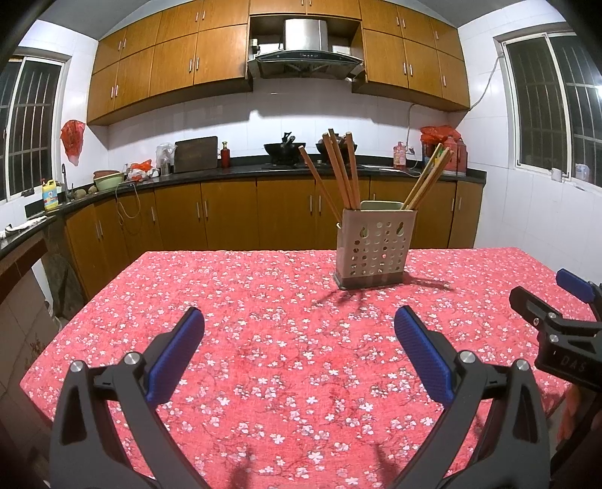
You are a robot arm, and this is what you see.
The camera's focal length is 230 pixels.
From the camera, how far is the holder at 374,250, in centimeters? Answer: 38 cm
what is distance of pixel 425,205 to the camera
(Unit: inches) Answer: 62 in
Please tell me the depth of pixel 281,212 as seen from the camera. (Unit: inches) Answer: 60 in
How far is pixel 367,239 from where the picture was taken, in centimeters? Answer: 37 cm
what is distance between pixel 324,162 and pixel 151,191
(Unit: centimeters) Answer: 130 cm
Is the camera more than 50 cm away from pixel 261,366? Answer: no
